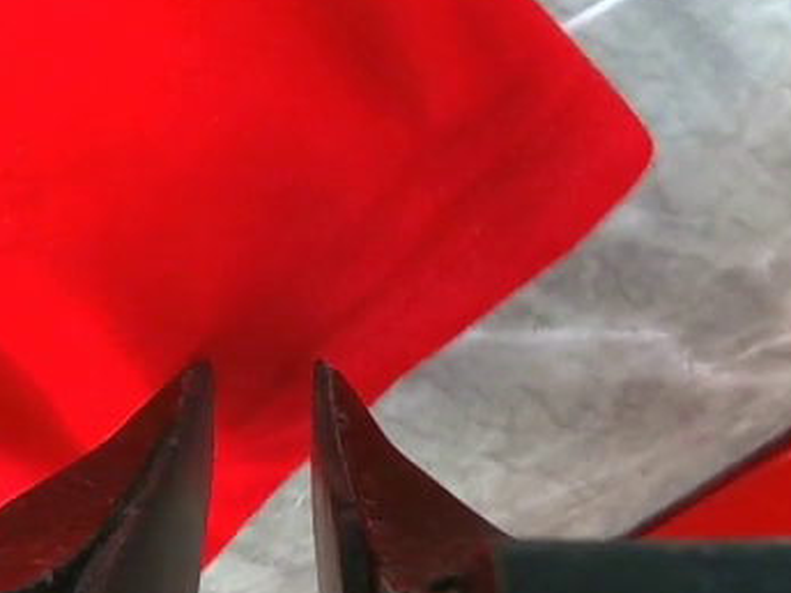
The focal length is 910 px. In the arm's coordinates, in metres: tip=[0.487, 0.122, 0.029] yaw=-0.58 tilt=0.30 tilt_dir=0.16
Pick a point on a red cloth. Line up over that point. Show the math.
Red cloth: pixel (1, 72)
Going straight down, the gripper lands at: (254, 366)
Gap right in the picture ~ -0.030 m
Gap up in the picture ~ 0.055 m
Picture right, in the arm's axes = (cos(yaw), sin(yaw)) = (cos(-0.58), sin(-0.58)) = (0.836, -0.548)
Picture up, in the arm's axes = (-sin(yaw), cos(yaw)) = (0.548, 0.836)
Move = gap right * picture right + gap up * picture up = -0.030 * (0.836, -0.548) + 0.055 * (0.548, 0.836) = (0.005, 0.062) m
New position = tip + move = (0.487, 0.122) + (0.005, 0.062) = (0.492, 0.184) m
Distance to move = sqrt(0.005**2 + 0.062**2) = 0.062 m
Lined up before the move (within 0.02 m)? 0.062 >= 0.02, so no
